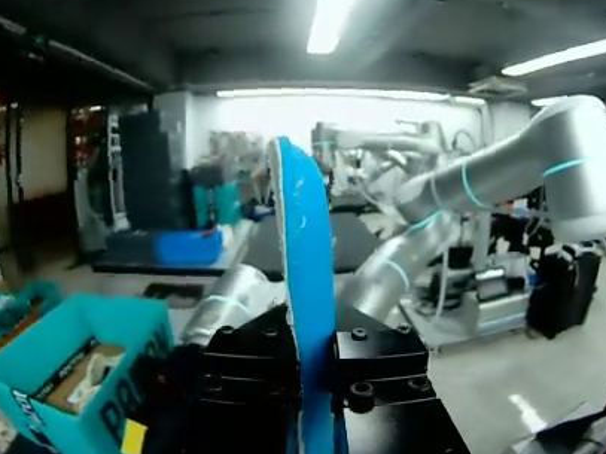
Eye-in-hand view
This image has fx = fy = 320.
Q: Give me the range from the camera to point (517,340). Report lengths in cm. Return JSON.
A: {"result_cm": 164.5}
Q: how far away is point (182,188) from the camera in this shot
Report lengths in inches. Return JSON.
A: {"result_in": 72.7}
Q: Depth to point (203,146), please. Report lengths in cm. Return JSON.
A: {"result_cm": 491.5}
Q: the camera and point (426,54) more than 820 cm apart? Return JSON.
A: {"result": false}
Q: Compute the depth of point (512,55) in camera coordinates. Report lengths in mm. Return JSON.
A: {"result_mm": 3167}
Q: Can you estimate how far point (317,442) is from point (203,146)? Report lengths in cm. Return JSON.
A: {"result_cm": 528.2}
